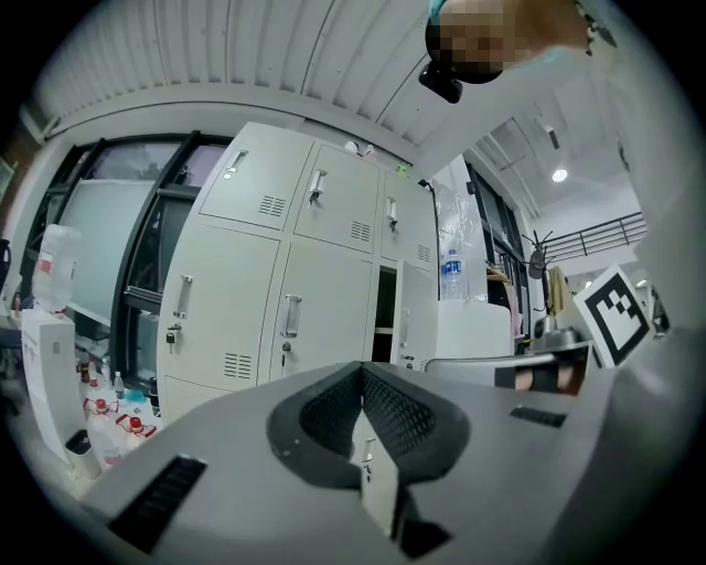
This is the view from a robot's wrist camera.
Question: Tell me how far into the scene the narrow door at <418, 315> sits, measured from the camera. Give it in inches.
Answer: Looks like 20.4 in.

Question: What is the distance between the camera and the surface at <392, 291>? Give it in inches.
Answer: It's 23.1 in away.

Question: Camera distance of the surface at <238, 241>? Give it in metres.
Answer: It's about 0.387 m away.

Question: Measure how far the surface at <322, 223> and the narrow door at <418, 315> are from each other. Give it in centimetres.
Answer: Straight line: 42.1 cm.

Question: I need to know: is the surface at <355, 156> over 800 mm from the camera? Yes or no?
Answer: no

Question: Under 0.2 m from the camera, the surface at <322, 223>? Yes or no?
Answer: no

